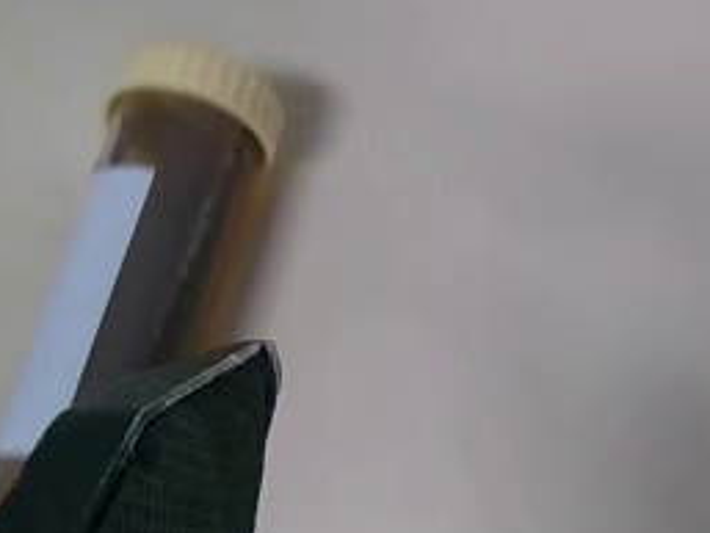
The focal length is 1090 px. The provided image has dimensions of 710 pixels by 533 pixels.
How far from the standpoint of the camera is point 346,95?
0.815ft

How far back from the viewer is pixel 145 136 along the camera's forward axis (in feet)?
0.72

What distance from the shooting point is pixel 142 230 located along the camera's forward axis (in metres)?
0.21

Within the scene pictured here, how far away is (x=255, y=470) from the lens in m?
0.10

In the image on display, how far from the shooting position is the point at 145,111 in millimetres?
224

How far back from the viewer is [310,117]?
0.812 ft

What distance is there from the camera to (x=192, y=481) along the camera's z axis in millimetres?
81

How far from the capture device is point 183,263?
21.0 centimetres
